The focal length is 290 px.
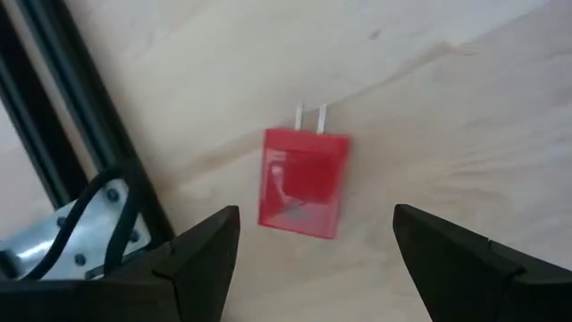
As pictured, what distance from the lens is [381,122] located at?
0.17m

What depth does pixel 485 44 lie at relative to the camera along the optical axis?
0.487 ft

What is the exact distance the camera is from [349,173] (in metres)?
0.18

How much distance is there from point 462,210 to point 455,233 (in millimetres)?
105

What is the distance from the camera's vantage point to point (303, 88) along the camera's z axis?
0.592 feet

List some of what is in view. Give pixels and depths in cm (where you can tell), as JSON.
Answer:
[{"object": "red block", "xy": [304, 182]}, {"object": "table", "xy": [465, 106], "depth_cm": 15.6}]

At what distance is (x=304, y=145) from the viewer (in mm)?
175

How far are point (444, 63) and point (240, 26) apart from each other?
0.12 m

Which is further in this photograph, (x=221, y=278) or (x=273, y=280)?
(x=273, y=280)

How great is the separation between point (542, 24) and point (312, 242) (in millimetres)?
173

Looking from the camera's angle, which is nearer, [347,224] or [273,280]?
[347,224]

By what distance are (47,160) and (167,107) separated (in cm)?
11.5

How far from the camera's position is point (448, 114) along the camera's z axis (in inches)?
6.28

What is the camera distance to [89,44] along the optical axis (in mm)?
223

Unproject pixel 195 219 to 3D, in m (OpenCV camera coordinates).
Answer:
(-0.072, 0.043, 0.224)

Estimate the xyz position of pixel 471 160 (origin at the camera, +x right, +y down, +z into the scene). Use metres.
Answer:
(0.102, -0.002, 0.160)

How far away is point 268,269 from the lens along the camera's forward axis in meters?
0.21

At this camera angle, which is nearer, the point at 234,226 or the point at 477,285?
the point at 477,285
